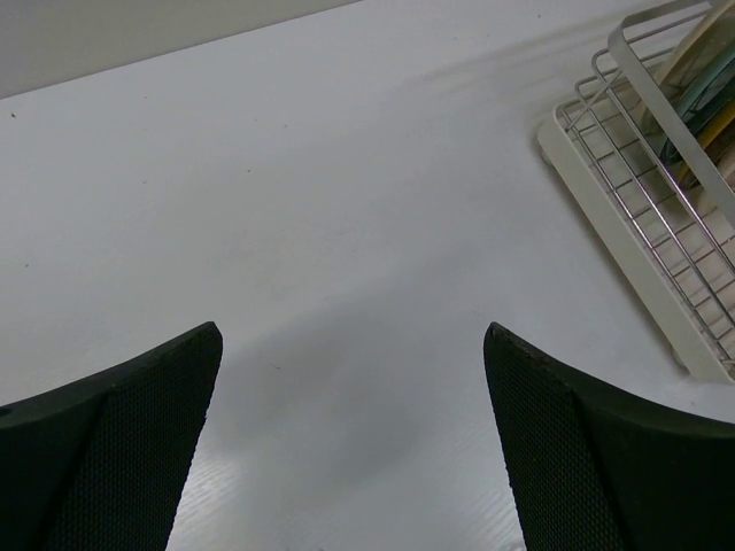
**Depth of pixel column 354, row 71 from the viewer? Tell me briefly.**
The camera sees pixel column 354, row 71 at a depth of 0.429 m.

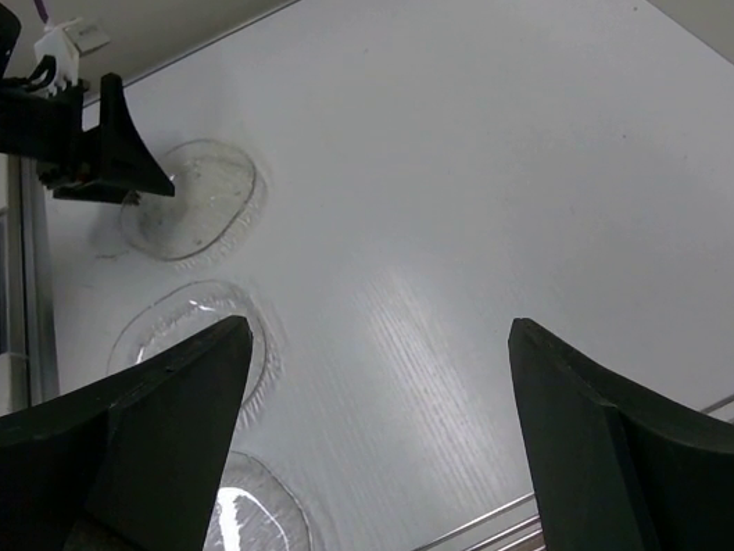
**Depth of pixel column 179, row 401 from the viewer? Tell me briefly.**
The camera sees pixel column 179, row 401 at a depth of 0.106 m.

